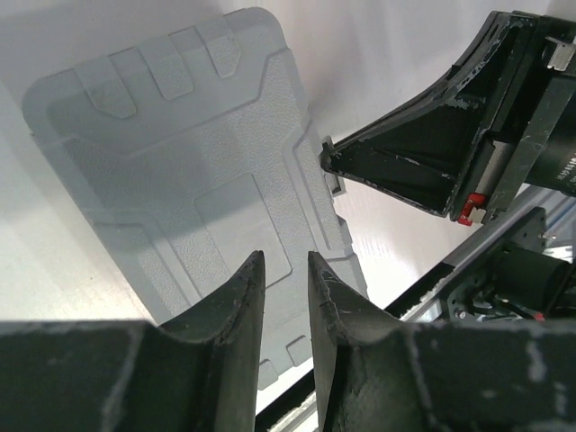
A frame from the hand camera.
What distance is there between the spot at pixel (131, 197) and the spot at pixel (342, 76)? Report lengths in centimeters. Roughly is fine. 17 centimeters
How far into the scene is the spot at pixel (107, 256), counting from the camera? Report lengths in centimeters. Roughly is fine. 20 centimeters
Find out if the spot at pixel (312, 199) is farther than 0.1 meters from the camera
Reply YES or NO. YES
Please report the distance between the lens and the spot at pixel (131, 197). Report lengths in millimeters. 152 millimeters
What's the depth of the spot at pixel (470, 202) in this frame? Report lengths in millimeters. 187 millimeters
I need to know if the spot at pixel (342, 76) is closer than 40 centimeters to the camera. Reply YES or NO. YES
